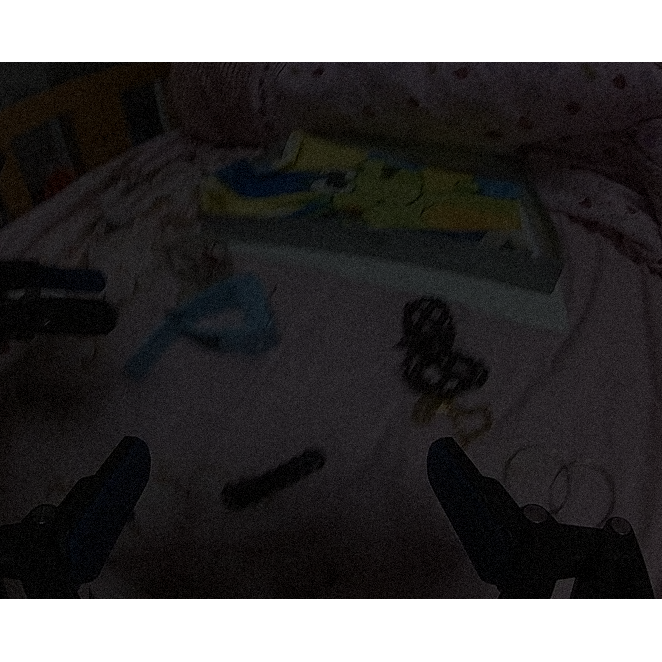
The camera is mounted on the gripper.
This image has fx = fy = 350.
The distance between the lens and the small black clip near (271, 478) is 16.4 cm.
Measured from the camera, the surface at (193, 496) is 15.5 cm away.
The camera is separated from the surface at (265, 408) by 19.5 cm.
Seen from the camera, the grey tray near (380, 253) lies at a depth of 29.1 cm.
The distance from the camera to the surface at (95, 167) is 50.2 cm.
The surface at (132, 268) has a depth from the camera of 30.3 cm.
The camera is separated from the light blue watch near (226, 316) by 25.1 cm.
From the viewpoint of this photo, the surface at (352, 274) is 28.6 cm away.
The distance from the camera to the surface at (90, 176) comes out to 42.7 cm.
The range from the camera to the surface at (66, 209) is 37.8 cm.
